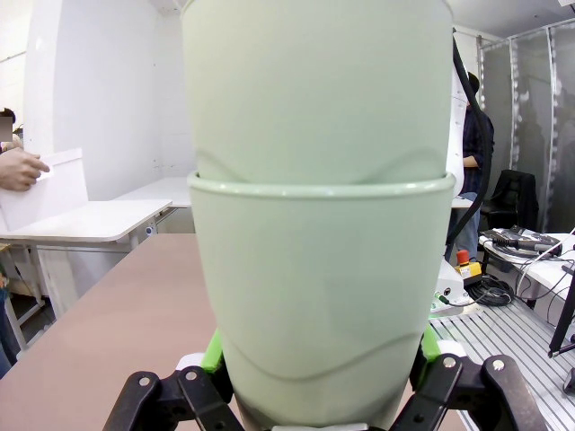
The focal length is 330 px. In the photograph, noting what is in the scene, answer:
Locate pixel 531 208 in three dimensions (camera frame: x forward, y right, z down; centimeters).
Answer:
(216.0, 198.7, -11.0)

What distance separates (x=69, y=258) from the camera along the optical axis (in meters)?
1.635

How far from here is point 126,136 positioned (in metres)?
2.427

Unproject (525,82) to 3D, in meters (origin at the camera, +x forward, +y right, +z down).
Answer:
(2.590, 2.508, -1.492)

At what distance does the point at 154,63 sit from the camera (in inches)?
112.76

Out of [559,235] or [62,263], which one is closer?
[559,235]

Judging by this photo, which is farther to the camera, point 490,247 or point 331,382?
point 490,247

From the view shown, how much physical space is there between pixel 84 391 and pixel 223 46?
0.433m

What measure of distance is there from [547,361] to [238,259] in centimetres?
79.2

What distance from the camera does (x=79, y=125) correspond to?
5.758 feet

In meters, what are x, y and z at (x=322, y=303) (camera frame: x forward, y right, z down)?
(0.073, 0.008, 0.019)

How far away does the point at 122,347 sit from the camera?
1.365ft

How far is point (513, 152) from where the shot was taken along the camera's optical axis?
9.504 feet

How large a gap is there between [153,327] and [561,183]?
326.2 centimetres

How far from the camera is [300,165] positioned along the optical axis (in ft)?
0.214

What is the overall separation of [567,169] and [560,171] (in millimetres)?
95

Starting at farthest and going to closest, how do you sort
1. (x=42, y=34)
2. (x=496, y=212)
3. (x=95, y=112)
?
(x=496, y=212) → (x=95, y=112) → (x=42, y=34)

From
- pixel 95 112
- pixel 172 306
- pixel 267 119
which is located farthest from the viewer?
pixel 95 112

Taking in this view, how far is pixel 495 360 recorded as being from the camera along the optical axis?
0.276ft

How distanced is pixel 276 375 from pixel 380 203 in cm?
5.5

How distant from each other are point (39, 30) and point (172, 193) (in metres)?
1.498

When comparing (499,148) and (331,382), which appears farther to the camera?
(499,148)

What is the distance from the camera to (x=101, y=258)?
200.2cm
